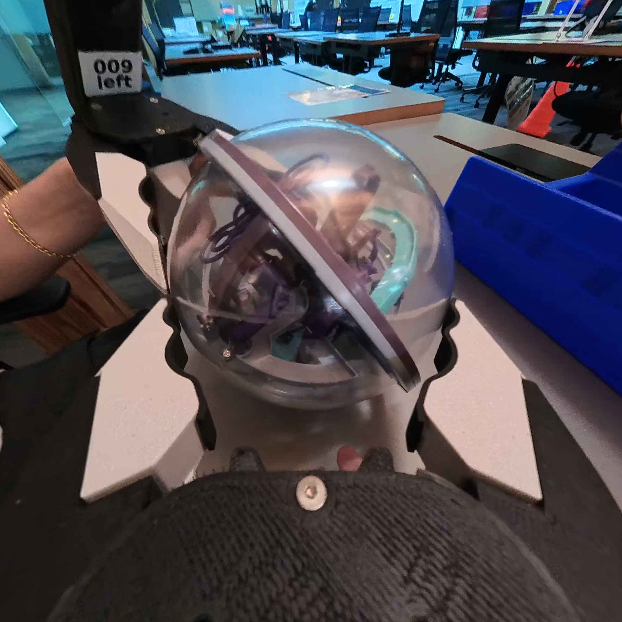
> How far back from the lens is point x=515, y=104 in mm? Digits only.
2038
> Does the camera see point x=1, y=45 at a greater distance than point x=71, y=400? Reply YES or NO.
YES
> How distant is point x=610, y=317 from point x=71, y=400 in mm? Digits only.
452
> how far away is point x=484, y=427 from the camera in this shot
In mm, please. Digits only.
65
